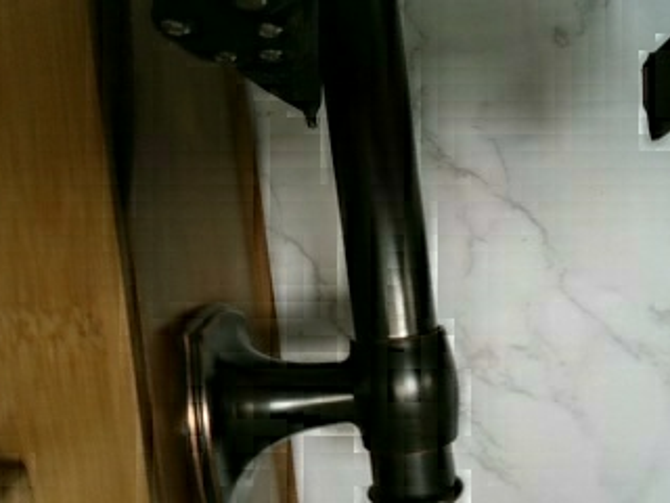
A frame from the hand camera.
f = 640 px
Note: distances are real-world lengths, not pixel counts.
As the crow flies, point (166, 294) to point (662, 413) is 188 millimetres.
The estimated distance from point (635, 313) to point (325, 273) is 114 millimetres.
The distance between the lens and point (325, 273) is 244 millimetres.
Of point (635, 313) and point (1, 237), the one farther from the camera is point (635, 313).
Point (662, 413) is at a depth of 233 millimetres.
